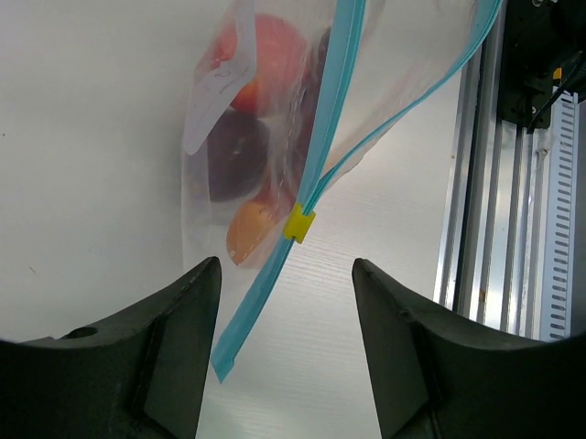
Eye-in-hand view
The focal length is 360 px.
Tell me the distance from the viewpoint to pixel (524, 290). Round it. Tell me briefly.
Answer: 40 centimetres, roughly.
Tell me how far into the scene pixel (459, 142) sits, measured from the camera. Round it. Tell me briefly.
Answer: 43 centimetres from the camera.
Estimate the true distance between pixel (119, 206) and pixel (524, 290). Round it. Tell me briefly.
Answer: It's about 45 centimetres.
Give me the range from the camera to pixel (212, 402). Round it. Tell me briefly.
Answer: It's 33 centimetres away.
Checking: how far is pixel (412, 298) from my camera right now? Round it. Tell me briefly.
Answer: Maybe 10 centimetres.
